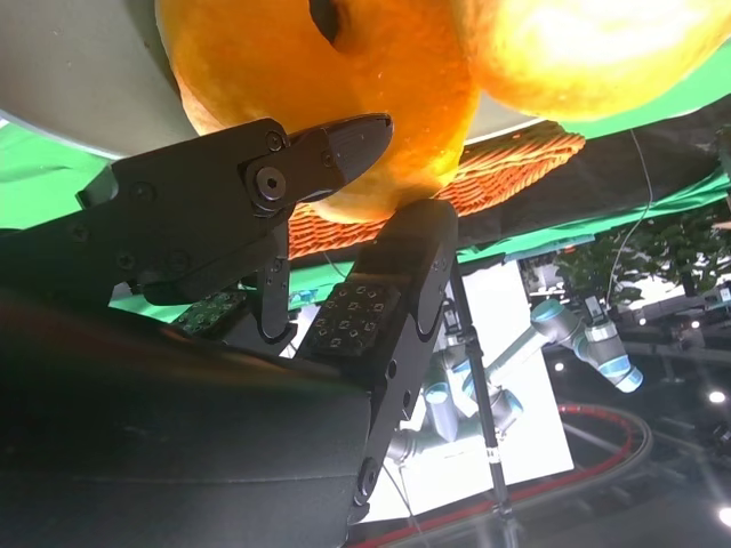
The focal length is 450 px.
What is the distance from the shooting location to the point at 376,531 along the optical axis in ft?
11.24

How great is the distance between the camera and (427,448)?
1.56 m

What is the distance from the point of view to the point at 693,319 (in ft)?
13.60

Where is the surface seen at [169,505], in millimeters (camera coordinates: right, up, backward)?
(-31, -36, -69)

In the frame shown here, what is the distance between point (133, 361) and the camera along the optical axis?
0.07 meters

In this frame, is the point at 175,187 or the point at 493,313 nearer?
the point at 175,187

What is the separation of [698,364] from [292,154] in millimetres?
5111

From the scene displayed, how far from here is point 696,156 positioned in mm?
828

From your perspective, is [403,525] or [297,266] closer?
[297,266]

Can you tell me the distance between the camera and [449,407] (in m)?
1.58

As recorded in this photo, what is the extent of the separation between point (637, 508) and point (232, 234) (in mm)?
3806

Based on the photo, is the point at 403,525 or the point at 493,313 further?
the point at 403,525

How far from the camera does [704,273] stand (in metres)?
2.97

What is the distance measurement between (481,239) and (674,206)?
1.319ft

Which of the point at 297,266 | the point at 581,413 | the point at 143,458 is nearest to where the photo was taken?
the point at 143,458

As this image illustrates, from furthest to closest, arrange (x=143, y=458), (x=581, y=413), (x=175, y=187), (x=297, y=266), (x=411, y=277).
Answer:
(x=581, y=413) > (x=297, y=266) > (x=411, y=277) > (x=175, y=187) > (x=143, y=458)

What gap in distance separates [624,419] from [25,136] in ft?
15.98

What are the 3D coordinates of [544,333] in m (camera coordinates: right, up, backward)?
(0.563, -0.198, -1.433)

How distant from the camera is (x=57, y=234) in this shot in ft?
0.27

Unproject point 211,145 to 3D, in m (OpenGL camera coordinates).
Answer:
(-0.036, 0.029, -0.101)

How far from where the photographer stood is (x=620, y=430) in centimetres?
404.8

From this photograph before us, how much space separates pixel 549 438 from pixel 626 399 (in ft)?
10.77

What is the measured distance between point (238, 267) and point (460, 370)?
1.37 metres
